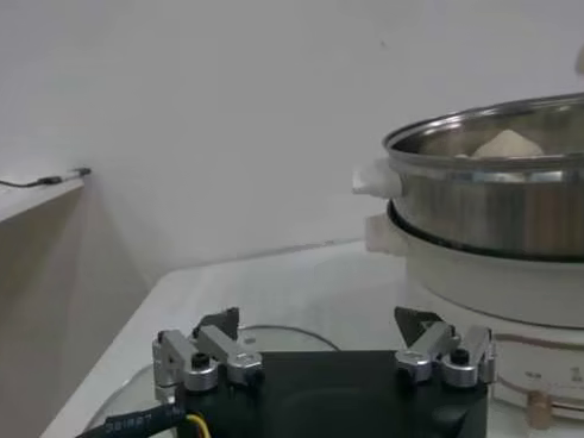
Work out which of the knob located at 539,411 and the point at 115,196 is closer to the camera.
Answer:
knob located at 539,411
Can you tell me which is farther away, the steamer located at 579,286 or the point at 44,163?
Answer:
point at 44,163
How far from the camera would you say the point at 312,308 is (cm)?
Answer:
53.5
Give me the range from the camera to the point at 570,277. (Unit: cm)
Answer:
25.5
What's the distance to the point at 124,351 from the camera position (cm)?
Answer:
52.4
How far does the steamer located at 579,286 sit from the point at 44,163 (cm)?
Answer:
79.8
